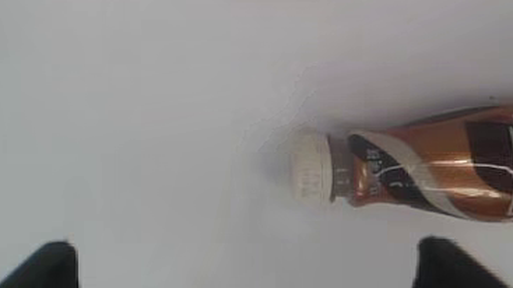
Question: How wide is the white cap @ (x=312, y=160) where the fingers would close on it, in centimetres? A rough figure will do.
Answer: approximately 2 centimetres

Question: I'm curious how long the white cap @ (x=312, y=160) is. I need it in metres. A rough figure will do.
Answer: approximately 0.03 metres

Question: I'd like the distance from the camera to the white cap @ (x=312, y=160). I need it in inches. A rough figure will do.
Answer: approximately 13 inches

